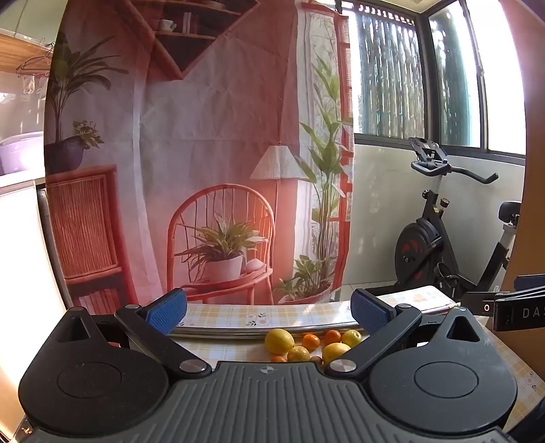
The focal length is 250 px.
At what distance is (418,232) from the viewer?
4.367 ft

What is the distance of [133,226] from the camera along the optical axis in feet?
2.113

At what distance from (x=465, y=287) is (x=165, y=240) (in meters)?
1.294

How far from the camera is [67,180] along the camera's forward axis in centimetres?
49.4

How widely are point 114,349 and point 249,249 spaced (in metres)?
0.851

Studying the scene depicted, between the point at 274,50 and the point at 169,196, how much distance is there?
25.25 inches

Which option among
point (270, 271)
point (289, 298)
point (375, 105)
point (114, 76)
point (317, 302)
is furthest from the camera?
point (375, 105)

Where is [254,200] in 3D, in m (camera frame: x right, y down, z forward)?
(-0.046, -0.104, 0.870)

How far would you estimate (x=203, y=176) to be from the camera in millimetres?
737

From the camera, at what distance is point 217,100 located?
2.296 feet

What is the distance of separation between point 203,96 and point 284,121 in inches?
12.72

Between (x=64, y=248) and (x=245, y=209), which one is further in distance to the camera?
(x=245, y=209)

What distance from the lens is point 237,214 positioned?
0.842 m

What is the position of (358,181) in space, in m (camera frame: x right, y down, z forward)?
(0.582, -0.319, 1.550)

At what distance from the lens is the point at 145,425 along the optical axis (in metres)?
0.037

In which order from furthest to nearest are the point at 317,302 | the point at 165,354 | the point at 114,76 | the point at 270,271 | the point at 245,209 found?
the point at 317,302, the point at 270,271, the point at 245,209, the point at 114,76, the point at 165,354

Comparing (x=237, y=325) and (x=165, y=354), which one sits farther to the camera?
(x=237, y=325)

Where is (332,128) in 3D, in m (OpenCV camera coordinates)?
(0.287, -0.448, 1.032)

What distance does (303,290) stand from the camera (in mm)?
1151

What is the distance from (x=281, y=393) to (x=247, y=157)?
81.4cm

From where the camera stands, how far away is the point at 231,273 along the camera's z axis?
34.62 inches

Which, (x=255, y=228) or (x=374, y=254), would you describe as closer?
(x=255, y=228)

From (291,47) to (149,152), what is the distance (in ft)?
2.201
